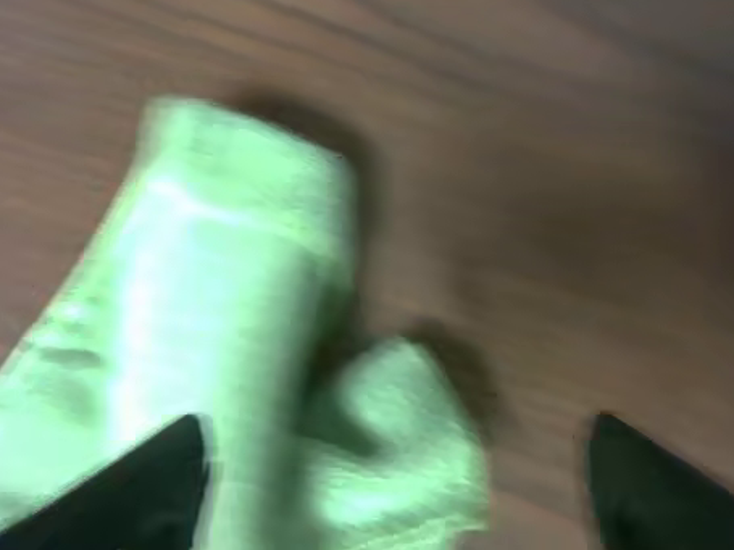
The remaining forward travel before the fingers are even with the cloth located at (194, 308) is 7.6 centimeters.
Compared with the jaws, the cloth located at (194, 308) is off to the left.
